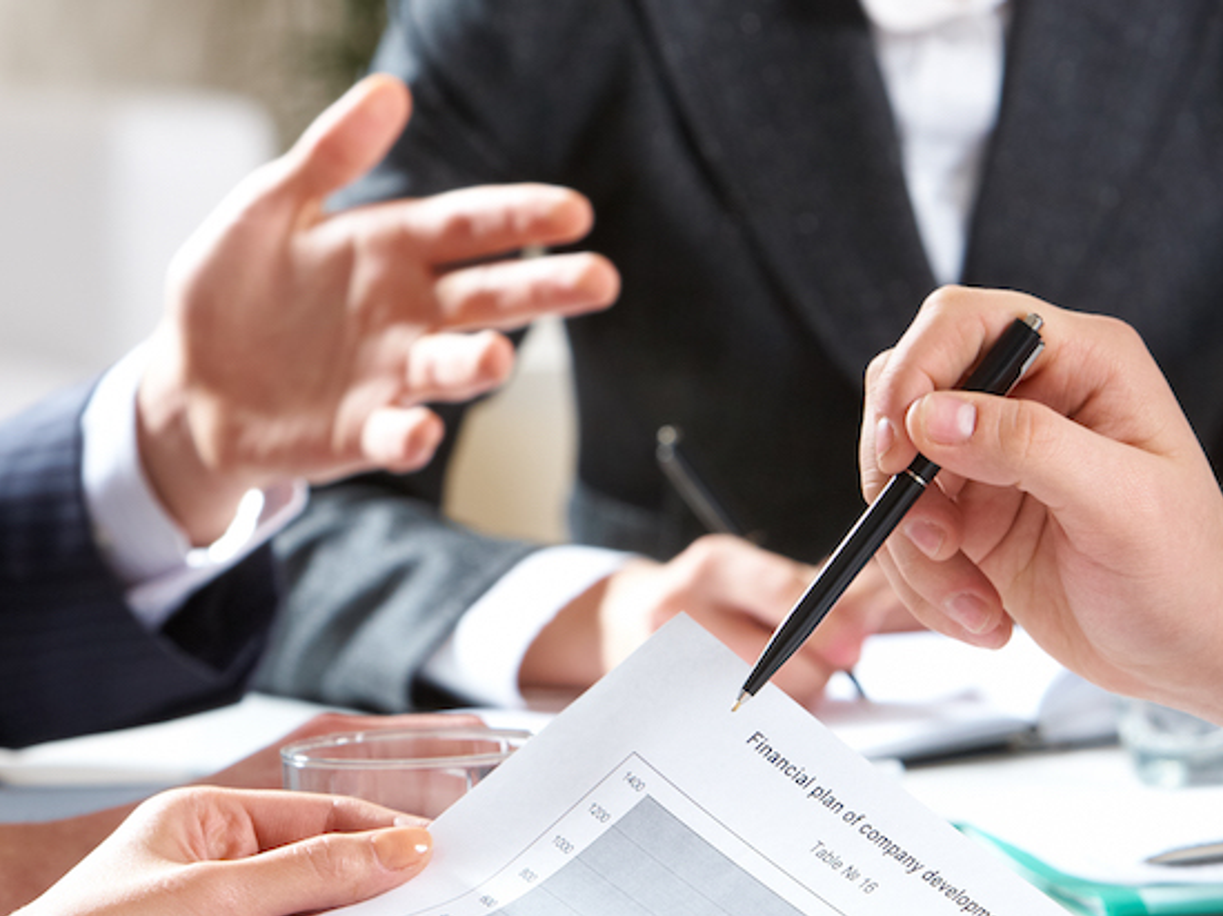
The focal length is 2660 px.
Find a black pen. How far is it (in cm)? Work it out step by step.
Position in the image: (888, 512)
Edge pixels: (732, 708), (1039, 316)
Apparent span = sqrt((1039 - 732)**2 + (708 - 316)**2) = 498 px
Actual span ~ 13.2 cm
Distance = focal length * actual span / apparent span = 2660 * 13.2 / 498 = 70.5 cm
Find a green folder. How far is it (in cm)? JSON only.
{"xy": [1170, 899], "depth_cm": 82.9}
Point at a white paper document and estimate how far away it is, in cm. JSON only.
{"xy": [581, 885], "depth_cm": 68.0}
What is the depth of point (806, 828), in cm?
68.2
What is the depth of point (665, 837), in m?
0.685
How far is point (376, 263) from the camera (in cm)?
109.1
